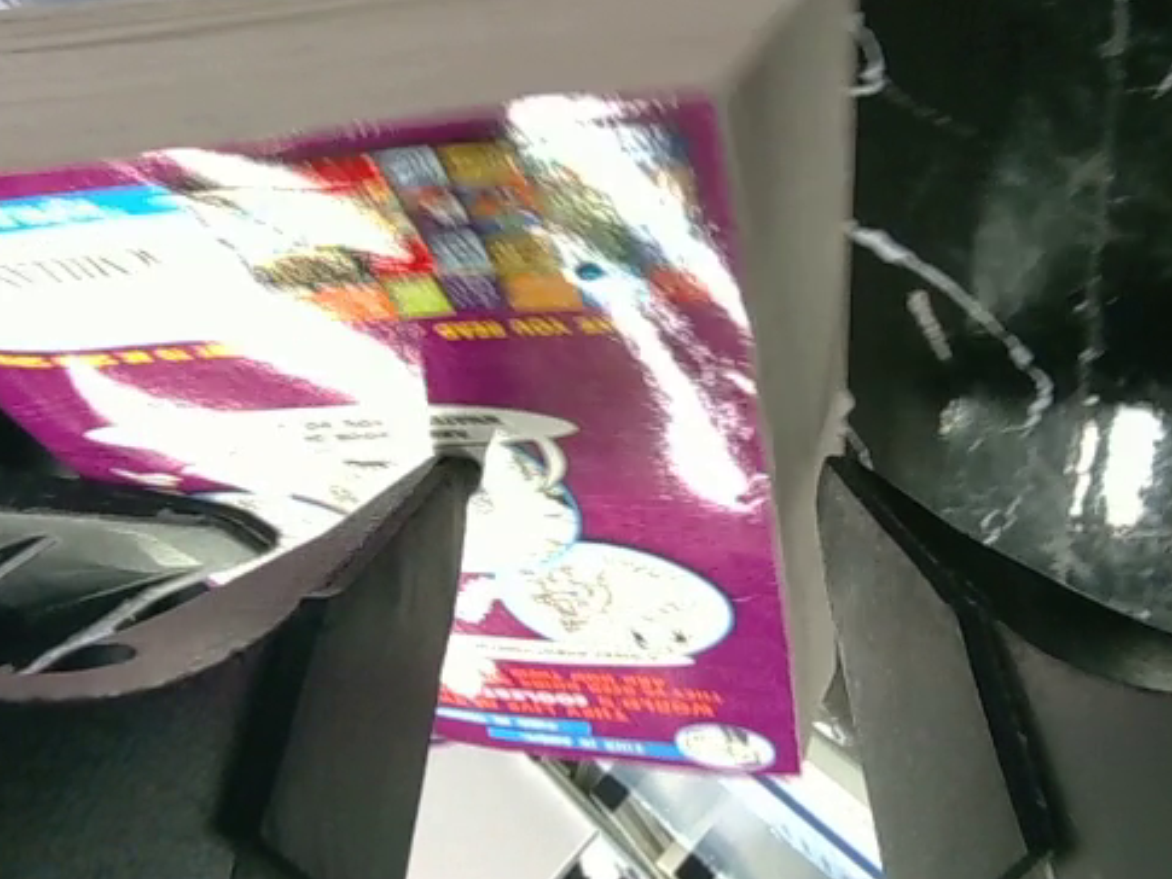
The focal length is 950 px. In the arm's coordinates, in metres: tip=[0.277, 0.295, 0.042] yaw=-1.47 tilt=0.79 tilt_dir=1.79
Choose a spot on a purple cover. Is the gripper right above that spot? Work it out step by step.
Purple cover: at (617, 486)
Where the gripper would land: (638, 474)
Error right in the image ≈ 0.004 m
Error up in the image ≈ 0.014 m
Image right, in the arm's axes = (cos(yaw), sin(yaw)) = (cos(-1.47), sin(-1.47)) = (0.101, -0.995)
Image up, in the arm's axes = (-sin(yaw), cos(yaw)) = (0.995, 0.101)
Move = error right × image right + error up × image up = 0.004 × (0.101, -0.995) + 0.014 × (0.995, 0.101) = (0.014, -0.003) m
Goal = tip + move = (0.277, 0.295) + (0.014, -0.003) = (0.291, 0.292) m
Distance to move = √(0.014² + (-0.003)²) = 0.014 m
Lined up (within 0.02 m)? 0.014 < 0.02, so yes
